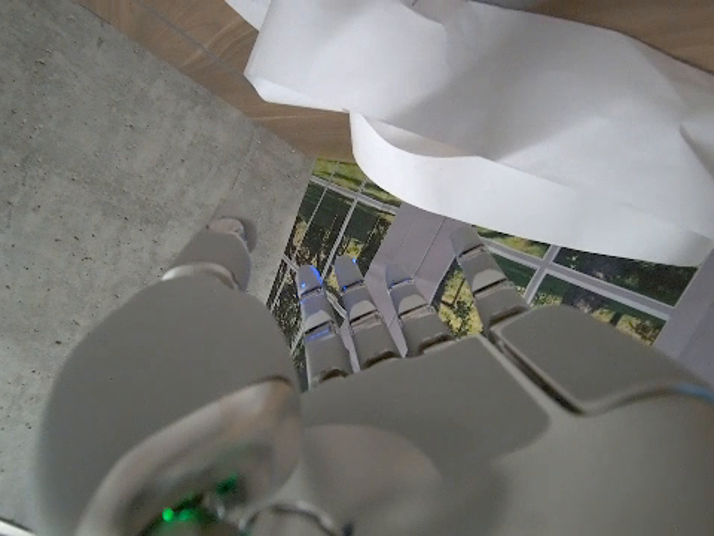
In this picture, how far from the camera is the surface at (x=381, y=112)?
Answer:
244 mm.
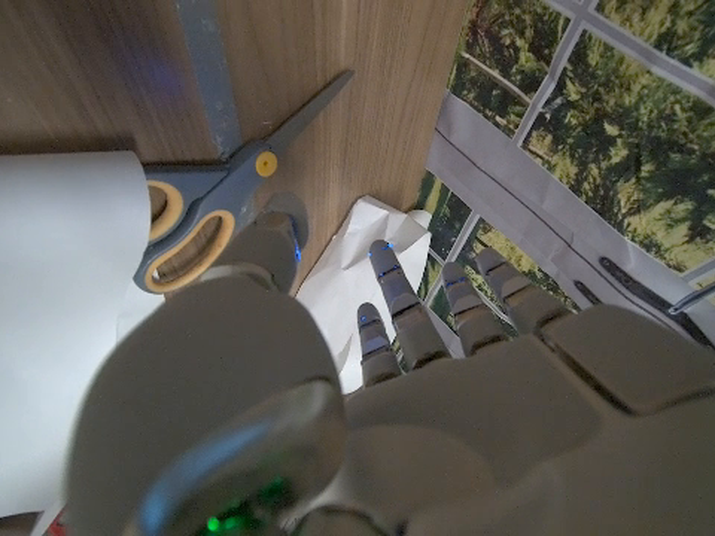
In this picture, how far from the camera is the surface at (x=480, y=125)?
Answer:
370 mm.
